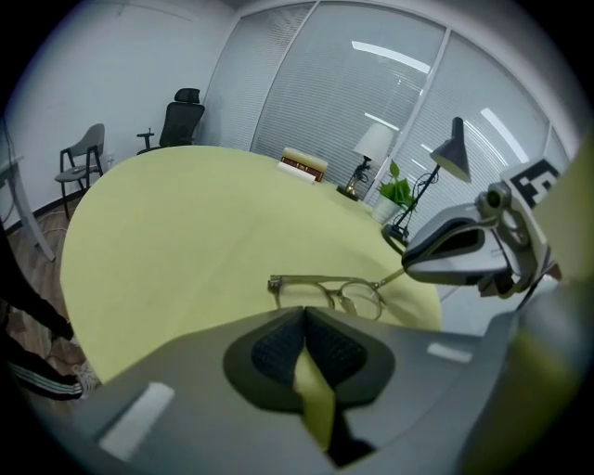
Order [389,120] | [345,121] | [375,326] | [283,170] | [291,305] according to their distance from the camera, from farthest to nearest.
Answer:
[345,121] > [389,120] > [283,170] > [291,305] > [375,326]

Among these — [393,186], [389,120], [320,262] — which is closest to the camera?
[320,262]

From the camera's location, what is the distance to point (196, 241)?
0.439 ft

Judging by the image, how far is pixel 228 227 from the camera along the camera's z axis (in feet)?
0.559

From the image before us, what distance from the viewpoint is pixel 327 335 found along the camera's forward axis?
74 mm

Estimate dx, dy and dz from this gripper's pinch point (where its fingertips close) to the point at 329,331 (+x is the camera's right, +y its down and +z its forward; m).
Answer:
(0.009, 0.003, -0.038)

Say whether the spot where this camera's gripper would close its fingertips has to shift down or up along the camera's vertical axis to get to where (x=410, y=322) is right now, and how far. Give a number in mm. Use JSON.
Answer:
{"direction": "down", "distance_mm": 70}

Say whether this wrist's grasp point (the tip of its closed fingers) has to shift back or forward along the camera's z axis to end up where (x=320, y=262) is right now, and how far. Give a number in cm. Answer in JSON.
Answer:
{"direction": "forward", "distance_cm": 7.6}

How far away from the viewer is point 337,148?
0.850 m

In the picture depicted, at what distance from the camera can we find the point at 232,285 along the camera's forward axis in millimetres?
115

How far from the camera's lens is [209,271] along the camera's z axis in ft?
0.379

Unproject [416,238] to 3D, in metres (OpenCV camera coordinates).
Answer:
(0.133, 0.003, 0.134)

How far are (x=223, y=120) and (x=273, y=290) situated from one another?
1846 mm

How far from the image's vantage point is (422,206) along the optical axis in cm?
73.1

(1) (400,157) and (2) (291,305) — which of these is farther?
(1) (400,157)

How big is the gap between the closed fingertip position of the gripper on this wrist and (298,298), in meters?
0.023

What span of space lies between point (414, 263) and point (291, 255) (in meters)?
0.139

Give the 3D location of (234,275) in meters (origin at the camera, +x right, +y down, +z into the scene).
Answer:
(-0.063, 0.037, 0.124)

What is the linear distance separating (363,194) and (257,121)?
3.561ft

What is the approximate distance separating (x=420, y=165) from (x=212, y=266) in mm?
1094

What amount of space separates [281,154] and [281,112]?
0.349 meters

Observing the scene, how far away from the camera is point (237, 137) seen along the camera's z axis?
1.149 m

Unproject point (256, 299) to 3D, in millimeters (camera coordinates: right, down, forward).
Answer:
(-38, 56, 114)

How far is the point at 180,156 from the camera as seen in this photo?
315 millimetres

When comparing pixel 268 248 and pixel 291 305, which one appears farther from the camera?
pixel 268 248

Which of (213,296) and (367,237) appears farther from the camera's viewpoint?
(367,237)

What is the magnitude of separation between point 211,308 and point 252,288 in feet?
0.130
